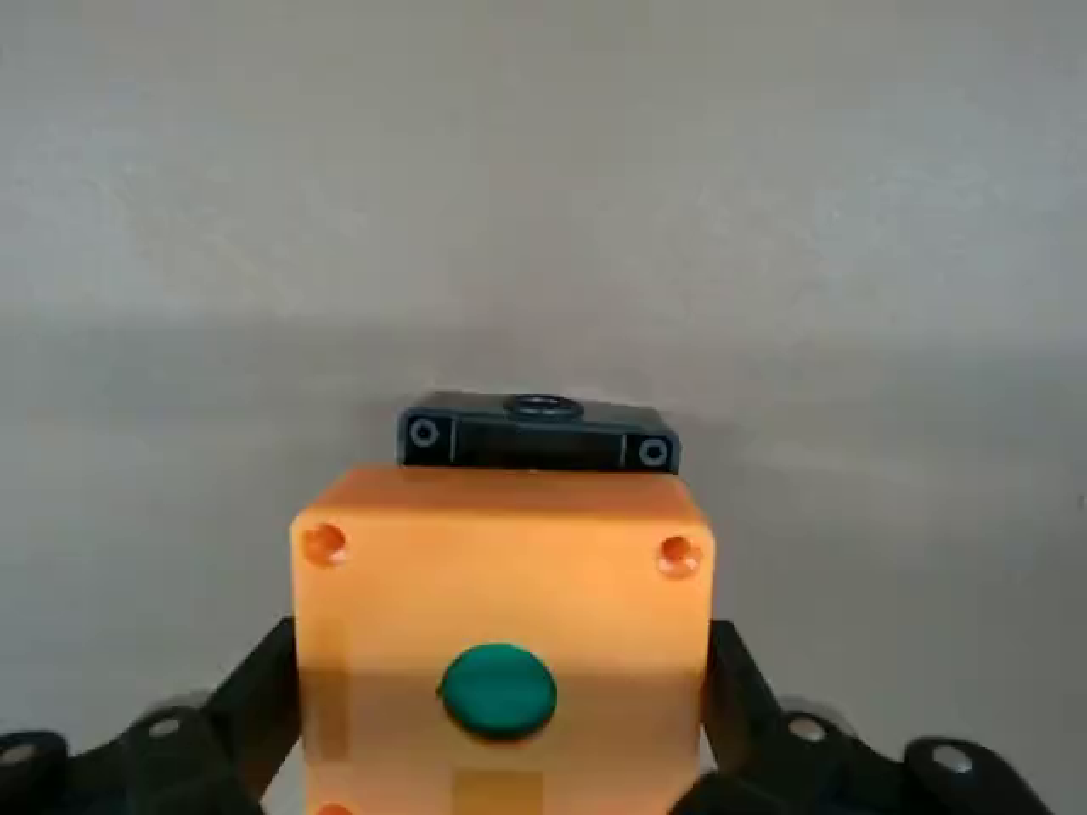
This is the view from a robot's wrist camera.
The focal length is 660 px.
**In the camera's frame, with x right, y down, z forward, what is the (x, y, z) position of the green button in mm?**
(-9, 50, 121)

